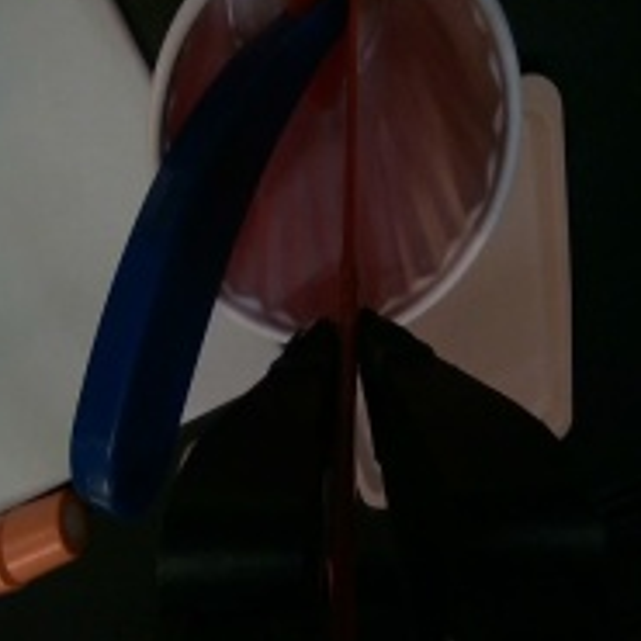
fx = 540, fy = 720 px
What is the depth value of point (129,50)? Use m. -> 0.235
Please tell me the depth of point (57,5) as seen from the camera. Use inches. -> 8.8
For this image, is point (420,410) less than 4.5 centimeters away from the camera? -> nope
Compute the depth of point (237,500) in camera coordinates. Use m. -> 0.075
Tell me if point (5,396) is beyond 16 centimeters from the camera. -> yep
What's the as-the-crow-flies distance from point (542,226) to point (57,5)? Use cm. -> 26.1
